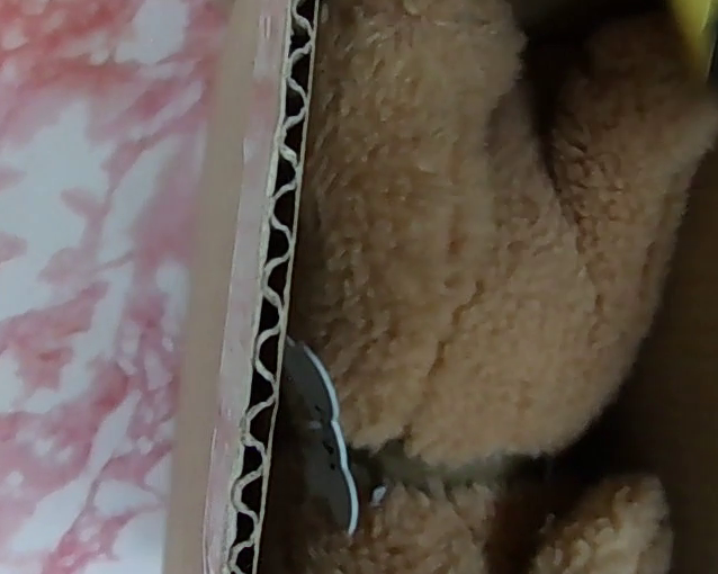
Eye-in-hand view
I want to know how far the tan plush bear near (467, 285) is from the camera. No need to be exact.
18cm
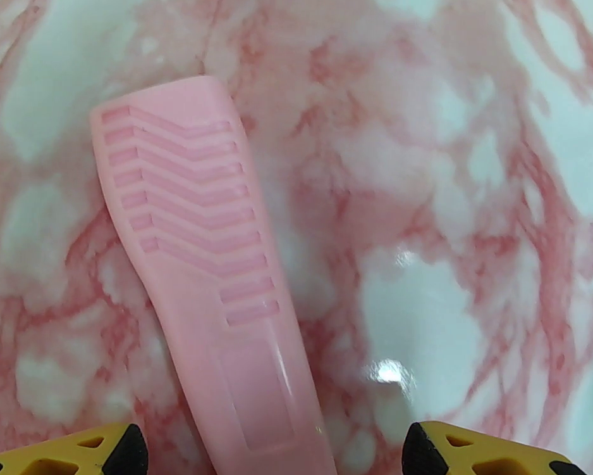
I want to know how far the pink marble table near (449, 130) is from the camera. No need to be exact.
12cm
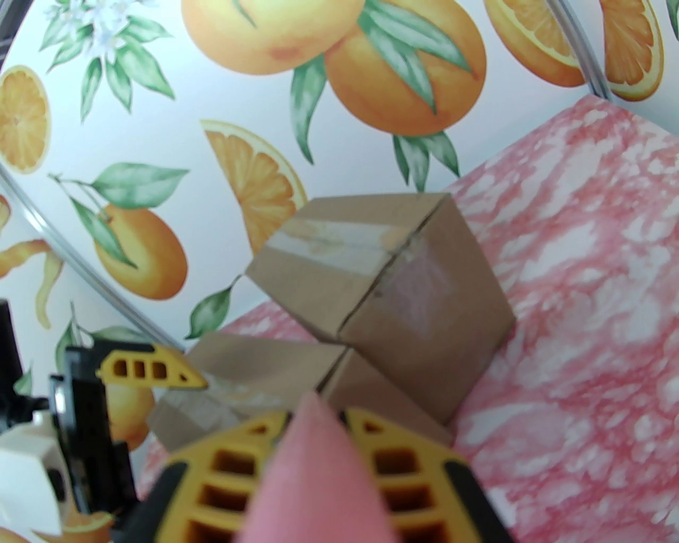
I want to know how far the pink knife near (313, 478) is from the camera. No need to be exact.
6cm
